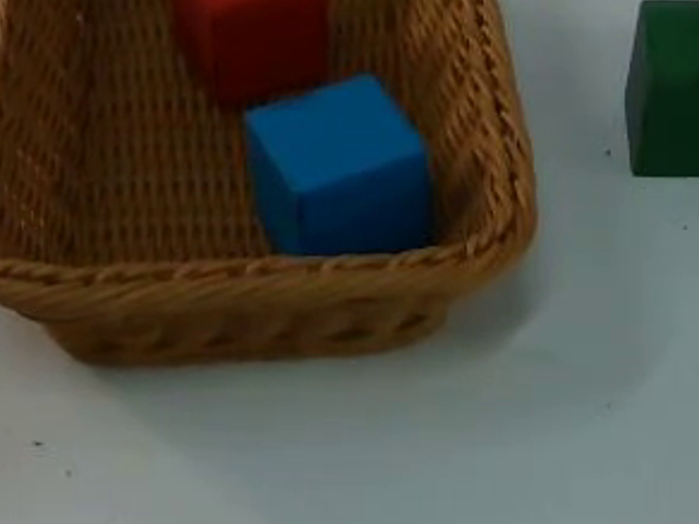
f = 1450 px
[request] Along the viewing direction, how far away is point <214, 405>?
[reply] 0.502 metres
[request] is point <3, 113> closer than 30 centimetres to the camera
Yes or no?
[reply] no
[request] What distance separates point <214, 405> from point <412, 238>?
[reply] 0.093 metres
